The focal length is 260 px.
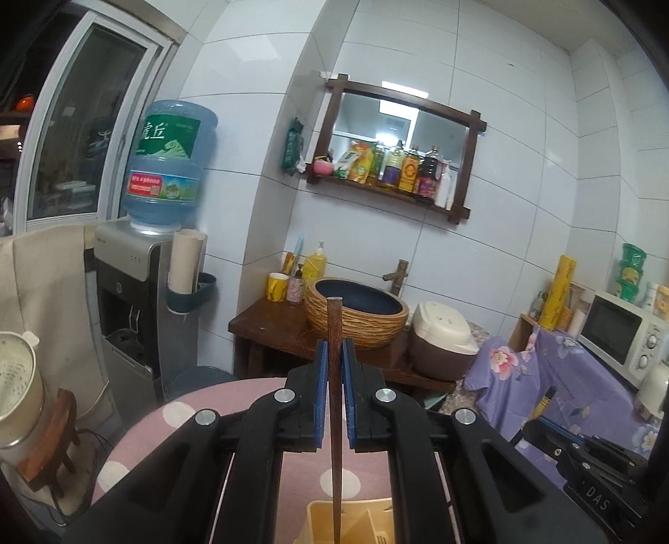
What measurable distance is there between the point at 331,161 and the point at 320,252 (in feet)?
1.392

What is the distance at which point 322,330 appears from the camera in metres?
0.834

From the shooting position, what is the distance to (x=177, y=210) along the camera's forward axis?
65.5 cm

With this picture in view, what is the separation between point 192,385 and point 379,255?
96.1 centimetres

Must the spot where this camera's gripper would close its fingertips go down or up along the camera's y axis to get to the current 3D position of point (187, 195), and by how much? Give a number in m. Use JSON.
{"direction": "up", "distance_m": 0.296}

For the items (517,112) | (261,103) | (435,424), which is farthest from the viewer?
(517,112)

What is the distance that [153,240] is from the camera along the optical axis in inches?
22.20

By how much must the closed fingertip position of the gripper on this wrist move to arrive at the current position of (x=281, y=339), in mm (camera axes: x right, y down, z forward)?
(-169, 152, 658)

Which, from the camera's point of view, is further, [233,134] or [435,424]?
[233,134]

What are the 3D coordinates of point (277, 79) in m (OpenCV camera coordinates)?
(-0.197, -0.681, 0.656)

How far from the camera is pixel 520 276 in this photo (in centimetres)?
107.4

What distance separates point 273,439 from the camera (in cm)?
6.2

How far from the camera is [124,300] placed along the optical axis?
0.624 m

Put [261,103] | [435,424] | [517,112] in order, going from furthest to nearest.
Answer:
[517,112] > [261,103] > [435,424]

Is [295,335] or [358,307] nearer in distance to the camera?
[295,335]

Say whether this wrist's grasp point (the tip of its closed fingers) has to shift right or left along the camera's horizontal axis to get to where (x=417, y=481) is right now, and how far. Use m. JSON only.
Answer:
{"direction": "right", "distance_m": 0.020}

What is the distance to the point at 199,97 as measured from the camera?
2.278 ft

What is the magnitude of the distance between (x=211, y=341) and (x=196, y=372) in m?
0.146

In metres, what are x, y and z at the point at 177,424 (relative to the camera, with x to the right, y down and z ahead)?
(-0.293, 0.266, 0.353)

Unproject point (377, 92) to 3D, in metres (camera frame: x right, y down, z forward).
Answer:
(0.196, -0.864, 0.934)

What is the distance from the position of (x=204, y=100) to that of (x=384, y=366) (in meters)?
1.152

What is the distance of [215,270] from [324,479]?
739 millimetres

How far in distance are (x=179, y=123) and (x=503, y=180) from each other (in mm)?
1341

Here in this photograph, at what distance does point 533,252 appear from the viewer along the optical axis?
103.4 centimetres

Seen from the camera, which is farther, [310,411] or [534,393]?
[534,393]

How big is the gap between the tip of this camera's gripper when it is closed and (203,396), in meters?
0.473

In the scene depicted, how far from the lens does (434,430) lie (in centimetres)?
6.6
